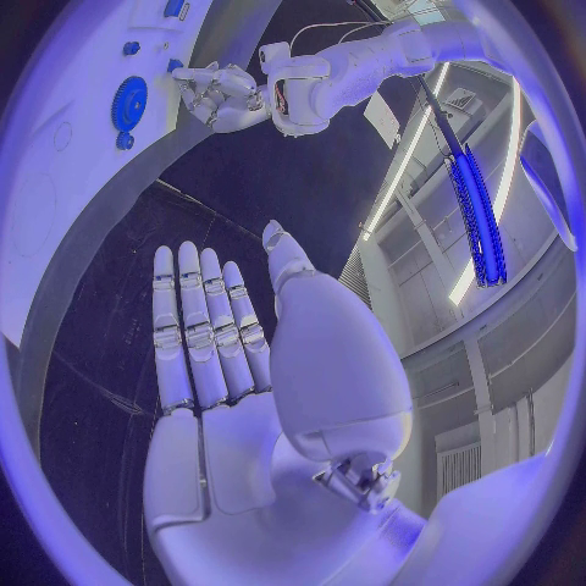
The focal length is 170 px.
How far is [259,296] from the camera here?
2.911ft

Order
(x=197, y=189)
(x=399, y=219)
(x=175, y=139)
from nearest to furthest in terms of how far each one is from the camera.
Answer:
1. (x=175, y=139)
2. (x=197, y=189)
3. (x=399, y=219)

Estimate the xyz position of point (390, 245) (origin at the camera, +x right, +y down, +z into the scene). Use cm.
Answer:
(185.8, -67.5, 260.1)

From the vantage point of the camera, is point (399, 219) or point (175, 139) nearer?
point (175, 139)

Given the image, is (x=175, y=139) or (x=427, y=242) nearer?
(x=175, y=139)

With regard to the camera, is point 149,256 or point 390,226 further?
point 390,226

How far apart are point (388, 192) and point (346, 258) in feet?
4.905

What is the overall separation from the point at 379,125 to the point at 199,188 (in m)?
1.217

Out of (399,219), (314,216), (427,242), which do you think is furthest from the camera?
(399,219)

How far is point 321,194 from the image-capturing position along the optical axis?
3.231ft

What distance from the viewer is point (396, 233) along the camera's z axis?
250.7 cm

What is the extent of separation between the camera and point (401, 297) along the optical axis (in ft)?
8.022

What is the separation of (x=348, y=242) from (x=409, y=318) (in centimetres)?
195.4

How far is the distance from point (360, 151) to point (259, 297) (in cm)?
100.1

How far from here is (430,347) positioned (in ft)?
4.598

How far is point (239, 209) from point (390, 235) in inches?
108.72

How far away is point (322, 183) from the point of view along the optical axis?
0.952 metres

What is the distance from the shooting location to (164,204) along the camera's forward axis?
70.7 centimetres

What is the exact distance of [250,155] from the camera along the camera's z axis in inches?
31.35

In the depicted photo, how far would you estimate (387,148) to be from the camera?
0.883 meters

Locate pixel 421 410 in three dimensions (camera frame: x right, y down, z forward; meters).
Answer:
(1.706, 1.201, 1.469)

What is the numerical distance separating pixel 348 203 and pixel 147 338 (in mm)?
1314

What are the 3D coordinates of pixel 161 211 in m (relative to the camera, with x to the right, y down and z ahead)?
(-0.668, -0.345, 0.689)
